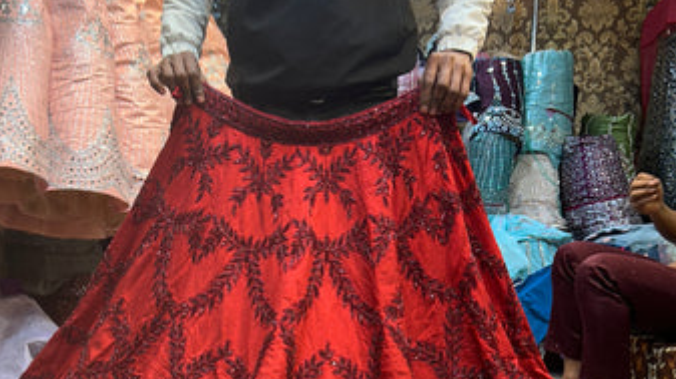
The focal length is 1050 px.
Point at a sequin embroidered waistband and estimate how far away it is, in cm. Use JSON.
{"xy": [315, 129], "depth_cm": 184.4}
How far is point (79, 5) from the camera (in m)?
2.289
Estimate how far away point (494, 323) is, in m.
1.810
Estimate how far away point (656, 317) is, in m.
2.565
